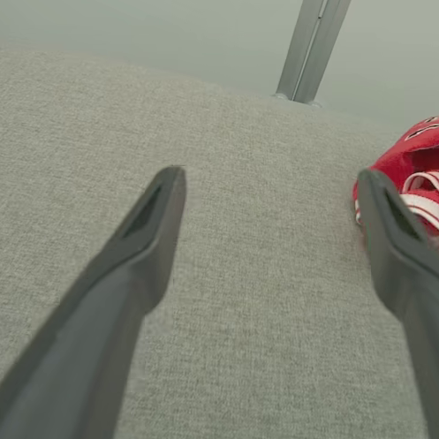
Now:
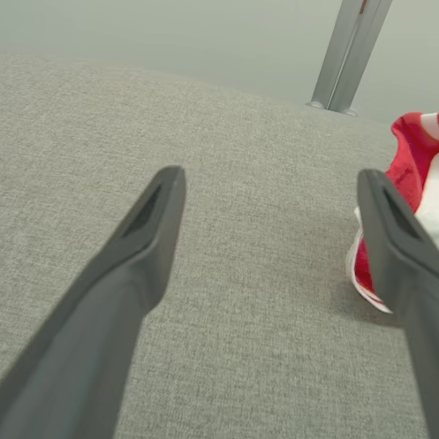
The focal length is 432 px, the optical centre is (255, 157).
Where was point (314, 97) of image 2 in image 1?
[279, 89]
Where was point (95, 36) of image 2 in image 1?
[56, 27]
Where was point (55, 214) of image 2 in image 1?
[3, 198]
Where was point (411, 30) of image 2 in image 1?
[371, 23]
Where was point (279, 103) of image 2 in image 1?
[238, 92]
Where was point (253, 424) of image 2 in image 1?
[199, 395]
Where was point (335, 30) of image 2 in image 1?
[297, 23]
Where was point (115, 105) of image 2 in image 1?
[70, 93]
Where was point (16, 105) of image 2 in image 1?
out of view
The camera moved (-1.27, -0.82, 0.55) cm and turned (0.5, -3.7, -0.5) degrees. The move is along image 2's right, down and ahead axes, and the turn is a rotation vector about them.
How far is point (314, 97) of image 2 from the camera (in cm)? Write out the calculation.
Match in image 1: (279, 89)
Lens distortion: small
Without the rotation = (279, 89) rotated by (-0.5, 3.7, 0.5) degrees = (308, 93)
Parallax in x = 308 - 314 = -6 px, too small to triangulate
Depth by eye ≈ 77.3 cm
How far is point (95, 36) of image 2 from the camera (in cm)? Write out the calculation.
Match in image 1: (56, 27)
Lens distortion: small
Without the rotation = (56, 27) rotated by (-0.5, 3.7, 0.5) degrees = (90, 33)
Parallax in x = 90 - 95 = -5 px, too small to triangulate
Depth by eye ≈ 74.3 cm
